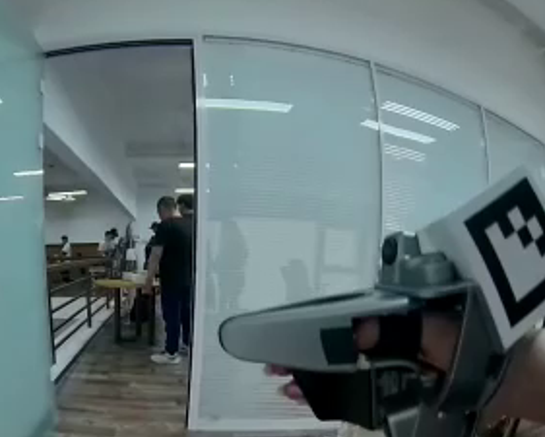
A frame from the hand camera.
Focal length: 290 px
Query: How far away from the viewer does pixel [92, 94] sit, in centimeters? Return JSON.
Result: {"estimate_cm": 237.4}
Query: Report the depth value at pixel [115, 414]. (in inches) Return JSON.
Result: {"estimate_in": 55.0}
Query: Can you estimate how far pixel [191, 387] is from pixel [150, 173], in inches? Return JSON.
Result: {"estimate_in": 129.0}
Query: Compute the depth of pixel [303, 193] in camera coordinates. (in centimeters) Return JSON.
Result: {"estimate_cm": 184.0}
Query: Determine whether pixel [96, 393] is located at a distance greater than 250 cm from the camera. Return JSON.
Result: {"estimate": false}
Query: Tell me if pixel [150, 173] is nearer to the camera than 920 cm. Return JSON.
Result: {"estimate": true}
